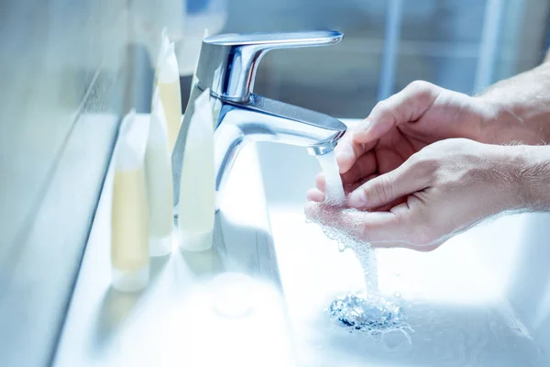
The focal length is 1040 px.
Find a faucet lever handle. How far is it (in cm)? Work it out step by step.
Pixel: (246, 56)
Opposite edges: (198, 76), (339, 32)
Apparent size = √((339 − 198)² + (76 − 32)²) = 148 px
Physical size ≈ 9.9 cm
Depth = focal length × physical size / apparent size = 1040 × 9.9 / 148 = 69.6 cm
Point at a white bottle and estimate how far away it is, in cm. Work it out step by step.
Pixel: (129, 208)
Opposite edges: (129, 291), (131, 113)
Apparent size = √((131 − 129)² + (291 − 113)²) = 178 px
Physical size ≈ 10.7 cm
Depth = focal length × physical size / apparent size = 1040 × 10.7 / 178 = 62.5 cm
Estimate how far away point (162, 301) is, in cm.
63.7
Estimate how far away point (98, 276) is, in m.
0.655
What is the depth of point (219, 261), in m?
0.686
